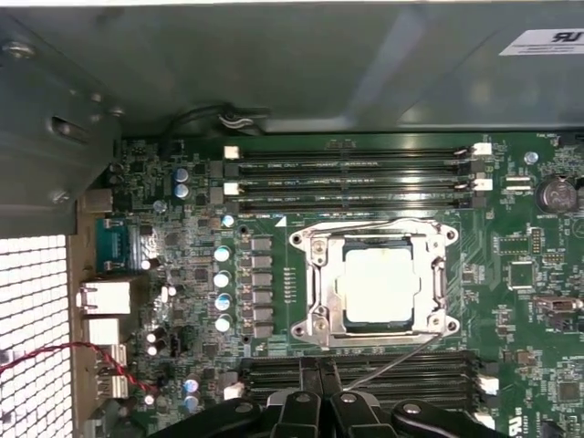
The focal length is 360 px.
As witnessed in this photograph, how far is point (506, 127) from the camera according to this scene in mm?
215

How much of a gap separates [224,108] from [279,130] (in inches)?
1.87

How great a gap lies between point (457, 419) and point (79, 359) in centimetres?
17.8

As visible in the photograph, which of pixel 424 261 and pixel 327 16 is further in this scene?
pixel 424 261

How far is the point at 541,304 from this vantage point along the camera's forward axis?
0.718 ft

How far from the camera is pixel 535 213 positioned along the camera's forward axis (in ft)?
0.73

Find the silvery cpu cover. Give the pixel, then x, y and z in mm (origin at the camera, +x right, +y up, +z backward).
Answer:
(321, 275), at (18, -30, -213)

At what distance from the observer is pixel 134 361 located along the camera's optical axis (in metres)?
0.21

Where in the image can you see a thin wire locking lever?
(393, 363)

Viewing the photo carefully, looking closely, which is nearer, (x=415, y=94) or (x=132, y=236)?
(x=415, y=94)

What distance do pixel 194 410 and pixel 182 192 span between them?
13.1 cm

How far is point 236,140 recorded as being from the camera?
0.22 meters

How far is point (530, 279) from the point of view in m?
0.22

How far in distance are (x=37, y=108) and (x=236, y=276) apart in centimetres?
13.1

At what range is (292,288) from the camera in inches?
8.59

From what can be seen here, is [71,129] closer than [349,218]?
Yes

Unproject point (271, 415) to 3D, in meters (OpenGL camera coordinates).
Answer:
(-0.006, -0.054, -0.102)

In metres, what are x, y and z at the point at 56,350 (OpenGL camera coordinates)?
(-0.111, -0.060, -0.169)

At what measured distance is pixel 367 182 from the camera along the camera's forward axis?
0.22 meters
